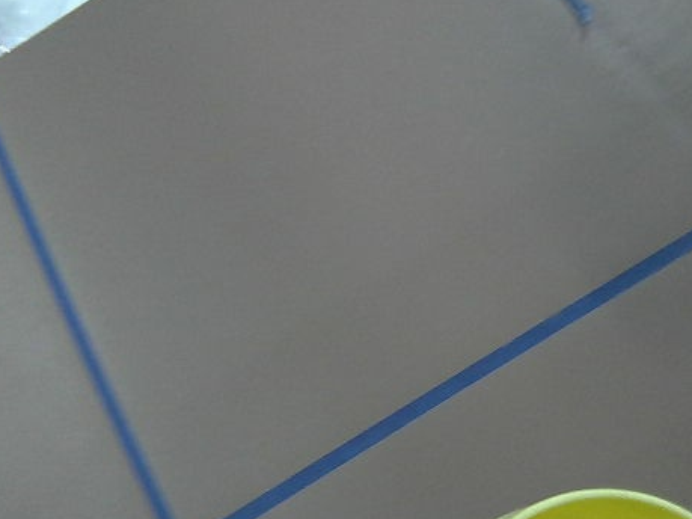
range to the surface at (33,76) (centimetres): 53.8
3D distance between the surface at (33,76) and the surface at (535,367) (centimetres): 41.7
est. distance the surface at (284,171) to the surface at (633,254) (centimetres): 22.5
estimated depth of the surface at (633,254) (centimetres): 39.8
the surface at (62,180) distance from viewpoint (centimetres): 50.2
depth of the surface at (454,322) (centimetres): 40.8
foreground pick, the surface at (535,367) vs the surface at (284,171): surface at (535,367)
